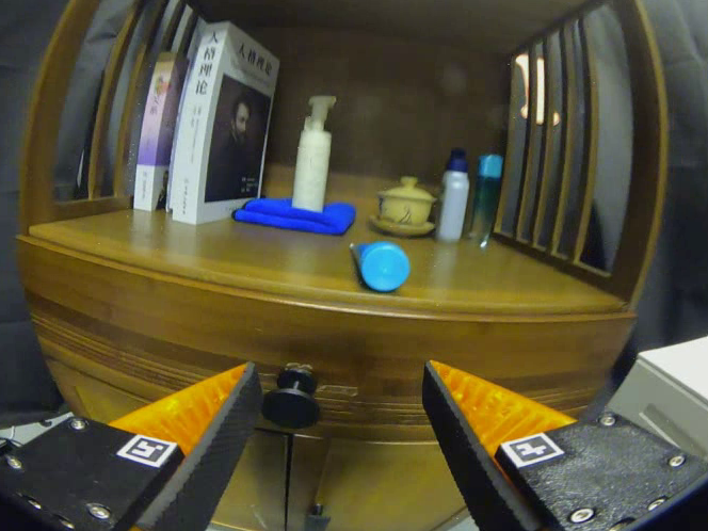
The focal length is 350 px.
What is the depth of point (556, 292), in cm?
24.3
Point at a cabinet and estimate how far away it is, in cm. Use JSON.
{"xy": [332, 335], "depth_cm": 20.6}
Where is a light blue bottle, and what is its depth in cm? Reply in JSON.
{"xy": [381, 264], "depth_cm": 22.4}
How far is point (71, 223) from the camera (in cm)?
27.3
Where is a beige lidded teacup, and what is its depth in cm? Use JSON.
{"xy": [406, 205], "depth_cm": 43.8}
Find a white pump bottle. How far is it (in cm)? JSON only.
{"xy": [312, 156], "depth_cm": 45.8}
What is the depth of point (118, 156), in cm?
36.2
